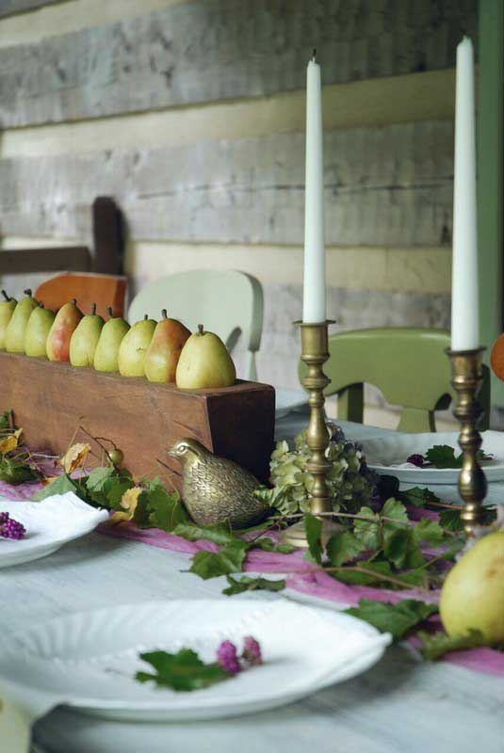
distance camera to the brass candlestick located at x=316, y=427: 1.32 m
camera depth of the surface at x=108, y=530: 1.44 m
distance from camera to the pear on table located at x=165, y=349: 1.57 m
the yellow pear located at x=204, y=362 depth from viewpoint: 1.52 m
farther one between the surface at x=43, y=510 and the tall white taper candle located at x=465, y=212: the surface at x=43, y=510
